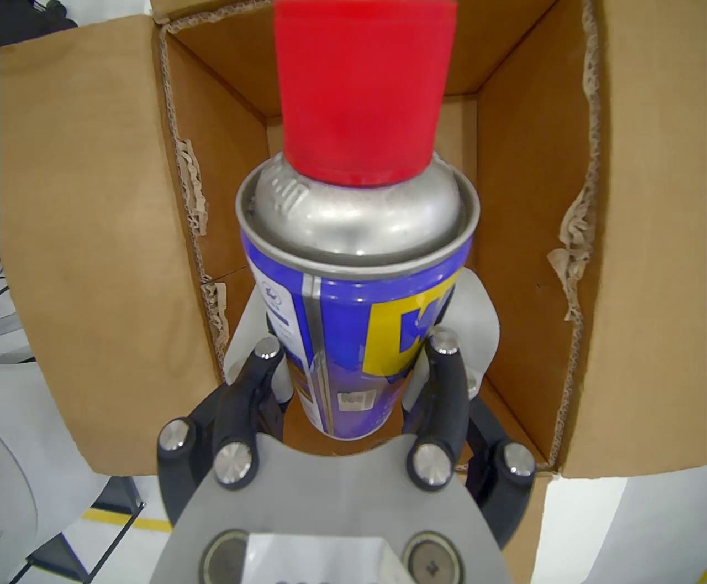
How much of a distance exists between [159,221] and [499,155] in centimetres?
26.5

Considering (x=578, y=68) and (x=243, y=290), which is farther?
(x=243, y=290)

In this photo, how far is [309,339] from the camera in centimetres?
7.7

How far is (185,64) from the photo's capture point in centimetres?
15.6

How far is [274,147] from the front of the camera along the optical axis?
0.932 feet

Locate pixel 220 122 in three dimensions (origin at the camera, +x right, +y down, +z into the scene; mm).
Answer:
(-88, -119, 192)

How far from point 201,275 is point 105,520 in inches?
80.42

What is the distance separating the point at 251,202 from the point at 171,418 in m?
0.186

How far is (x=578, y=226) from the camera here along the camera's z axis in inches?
5.60

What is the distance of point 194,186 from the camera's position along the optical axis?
0.528 ft

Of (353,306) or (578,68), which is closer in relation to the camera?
(353,306)

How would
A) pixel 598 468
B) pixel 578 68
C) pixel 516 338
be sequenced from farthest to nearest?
pixel 516 338, pixel 598 468, pixel 578 68

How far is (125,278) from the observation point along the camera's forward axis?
0.520 ft

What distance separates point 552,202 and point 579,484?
1549mm

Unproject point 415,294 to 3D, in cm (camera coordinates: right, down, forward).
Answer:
(1.8, 0.3, 6.5)

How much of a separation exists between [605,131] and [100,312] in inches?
12.06

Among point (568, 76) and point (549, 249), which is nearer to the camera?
point (568, 76)

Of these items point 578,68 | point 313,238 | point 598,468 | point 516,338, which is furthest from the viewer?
point 516,338

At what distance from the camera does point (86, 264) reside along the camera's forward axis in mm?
155

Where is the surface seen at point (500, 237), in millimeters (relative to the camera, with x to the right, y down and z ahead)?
(147, -42, 233)

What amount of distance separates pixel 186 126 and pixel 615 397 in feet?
1.016

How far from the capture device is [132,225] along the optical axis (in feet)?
0.499

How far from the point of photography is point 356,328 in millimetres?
70
